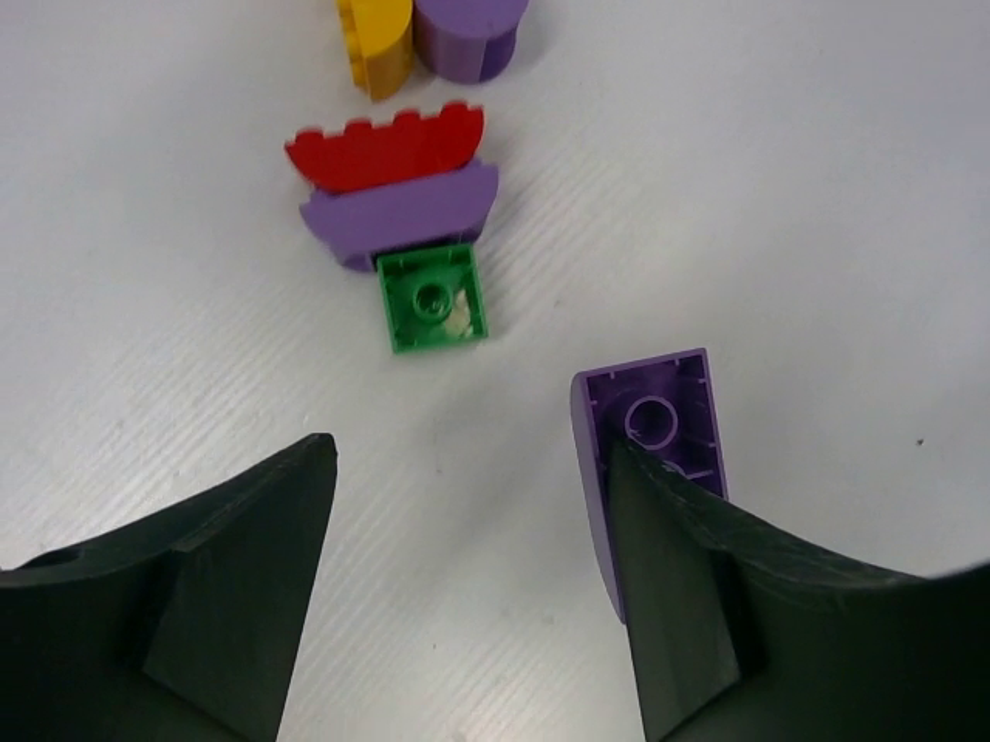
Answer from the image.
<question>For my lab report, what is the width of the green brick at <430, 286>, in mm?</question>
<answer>32 millimeters</answer>
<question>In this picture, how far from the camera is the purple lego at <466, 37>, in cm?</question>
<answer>19.0 centimeters</answer>
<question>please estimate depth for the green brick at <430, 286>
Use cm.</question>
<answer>20.0 centimeters</answer>
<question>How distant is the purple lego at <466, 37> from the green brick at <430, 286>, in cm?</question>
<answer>7.9 centimeters</answer>
